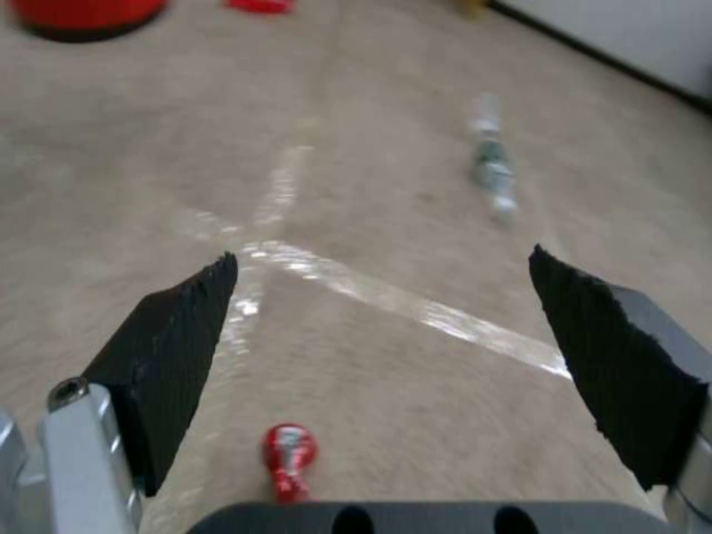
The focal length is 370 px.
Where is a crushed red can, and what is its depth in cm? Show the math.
Position in the image: (288, 443)
Edges: (265, 462), (310, 462)
Size in the image = 310 - 265 = 45 px
Actual size ≈ 3.9 cm
Distance from the camera = focal length · actual size / size in the image = 370 · 3.9 / 45 = 32.1 cm
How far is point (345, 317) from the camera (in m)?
0.476
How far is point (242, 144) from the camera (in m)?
0.621
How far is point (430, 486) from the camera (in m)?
0.382
